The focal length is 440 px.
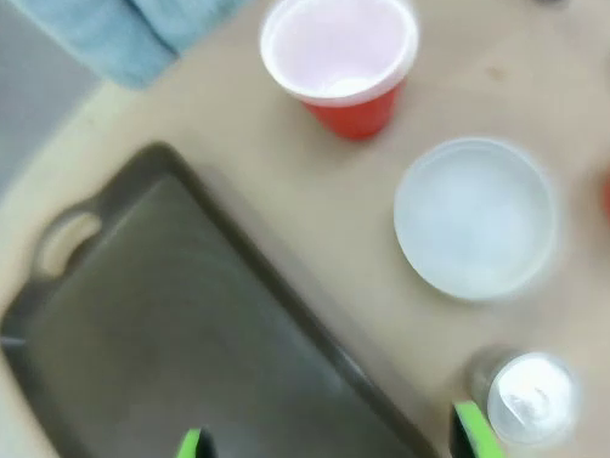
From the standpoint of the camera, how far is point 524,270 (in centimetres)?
31.6

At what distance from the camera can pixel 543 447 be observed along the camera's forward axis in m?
0.287

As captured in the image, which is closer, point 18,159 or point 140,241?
point 140,241

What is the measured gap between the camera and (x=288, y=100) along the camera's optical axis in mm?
361

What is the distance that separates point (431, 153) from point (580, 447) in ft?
0.907

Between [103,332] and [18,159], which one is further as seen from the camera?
[18,159]

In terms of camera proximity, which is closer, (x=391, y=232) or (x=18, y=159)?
(x=391, y=232)

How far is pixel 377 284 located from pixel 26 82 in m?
1.714

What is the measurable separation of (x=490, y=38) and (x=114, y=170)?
362mm

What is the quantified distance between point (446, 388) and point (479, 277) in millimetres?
88

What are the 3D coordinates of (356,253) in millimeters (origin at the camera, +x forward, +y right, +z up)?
(331, 39, -18)

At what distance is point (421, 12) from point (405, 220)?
203 millimetres

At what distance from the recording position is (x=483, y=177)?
33.3 cm

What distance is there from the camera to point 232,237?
340 millimetres

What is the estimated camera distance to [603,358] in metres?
0.295

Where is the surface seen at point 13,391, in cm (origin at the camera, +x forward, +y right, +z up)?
(33.8, -28.0, -15.1)

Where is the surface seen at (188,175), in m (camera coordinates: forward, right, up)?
(0.353, -0.095, 0.045)

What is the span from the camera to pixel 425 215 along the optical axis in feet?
1.080

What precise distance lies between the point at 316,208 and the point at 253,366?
5.12 inches

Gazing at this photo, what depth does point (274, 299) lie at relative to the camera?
0.328 meters

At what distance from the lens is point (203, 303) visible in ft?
1.088
